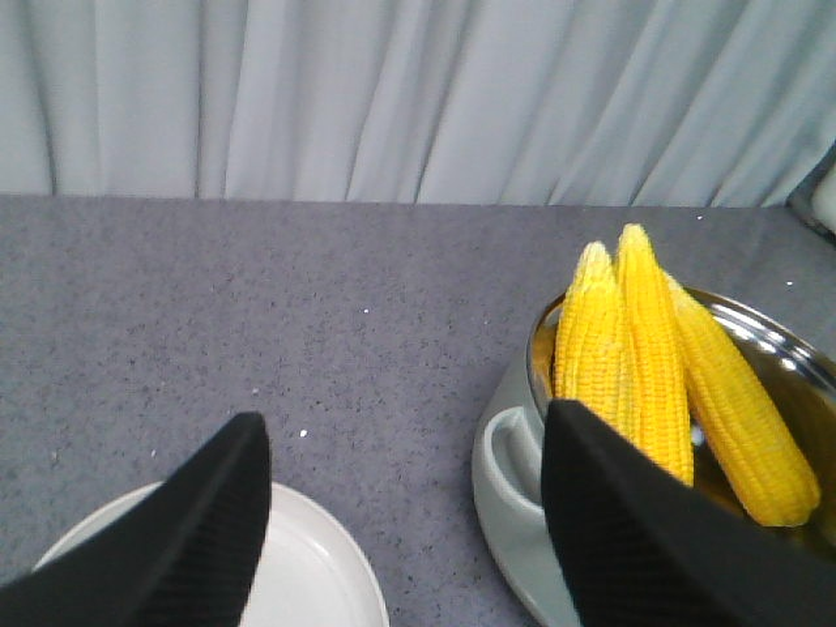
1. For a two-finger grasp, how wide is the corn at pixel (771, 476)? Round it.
About 2 in.
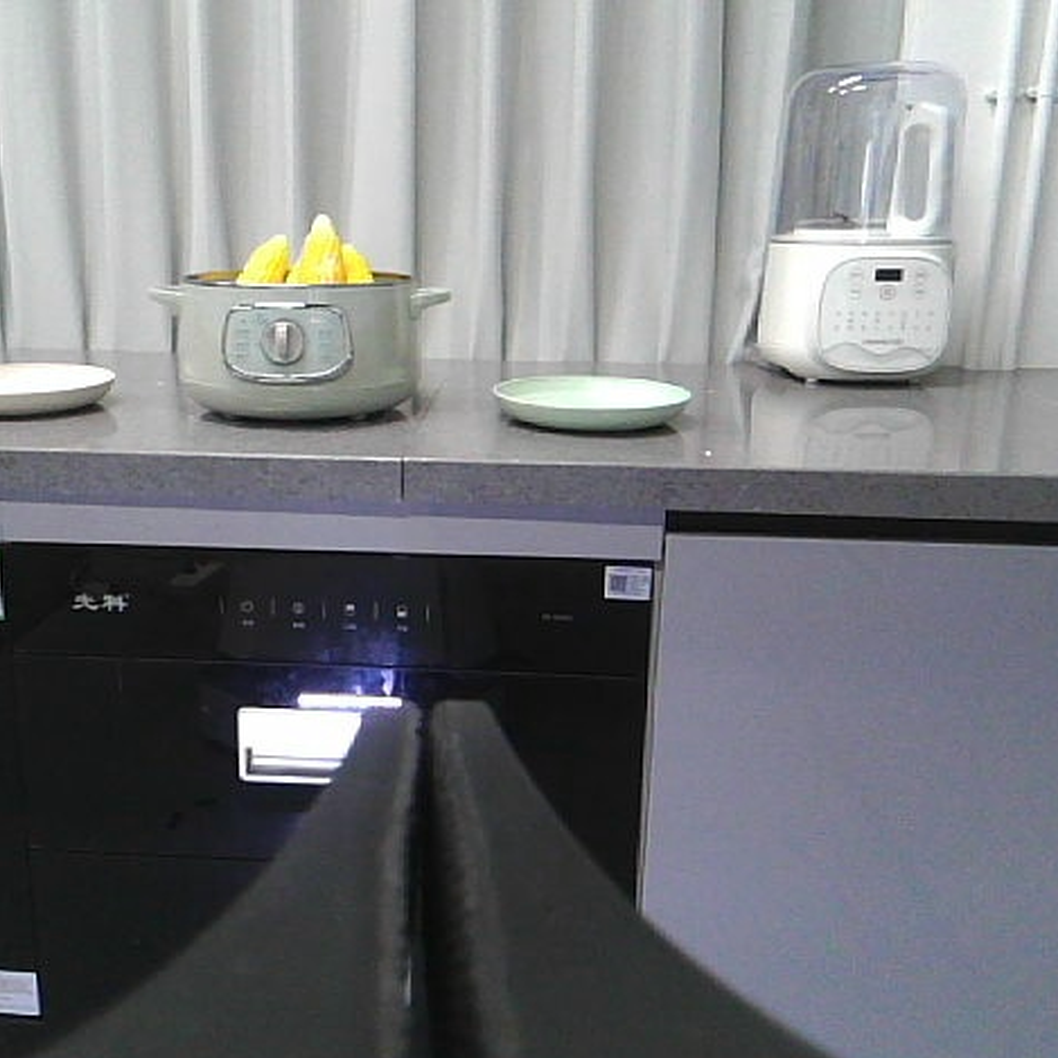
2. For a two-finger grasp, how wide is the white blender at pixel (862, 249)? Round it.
About 8 in.
